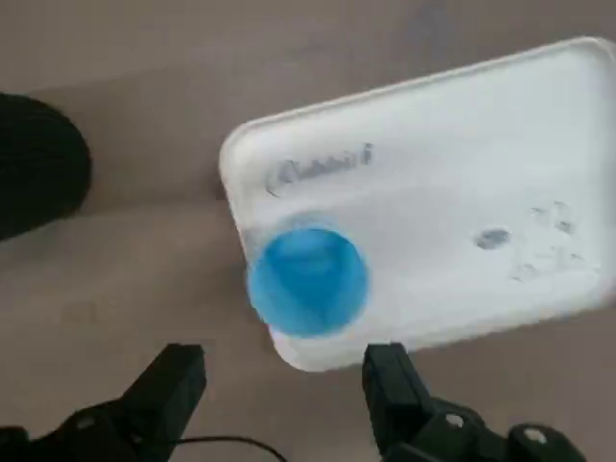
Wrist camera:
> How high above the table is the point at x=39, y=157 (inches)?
2.3 in
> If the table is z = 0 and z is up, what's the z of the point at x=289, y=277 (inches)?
2.6 in
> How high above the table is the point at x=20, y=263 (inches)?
0.0 in
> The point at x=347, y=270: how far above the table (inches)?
2.8 in
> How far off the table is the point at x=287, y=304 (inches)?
3.0 in
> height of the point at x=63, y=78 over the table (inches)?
0.0 in
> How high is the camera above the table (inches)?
11.7 in
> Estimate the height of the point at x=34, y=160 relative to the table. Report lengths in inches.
2.5 in
